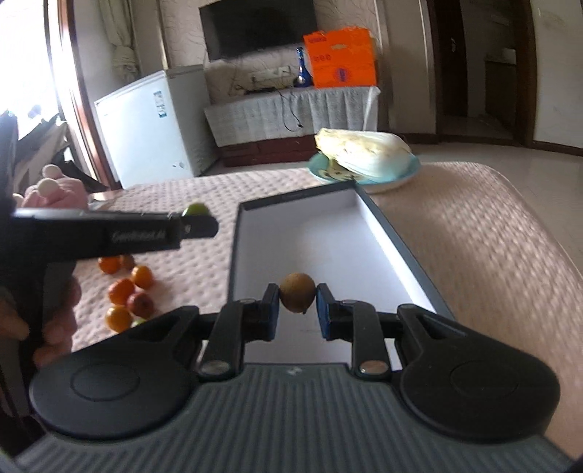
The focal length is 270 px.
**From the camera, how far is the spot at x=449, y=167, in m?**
It's about 0.475 m away.

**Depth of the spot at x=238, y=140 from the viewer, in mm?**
Estimated at 1893 mm.

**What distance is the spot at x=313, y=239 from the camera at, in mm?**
Estimated at 348 mm.

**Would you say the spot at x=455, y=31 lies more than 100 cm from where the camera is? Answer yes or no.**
Yes.

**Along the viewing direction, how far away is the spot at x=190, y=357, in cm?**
Around 7.0 cm.

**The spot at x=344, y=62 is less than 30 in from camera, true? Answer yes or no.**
No.

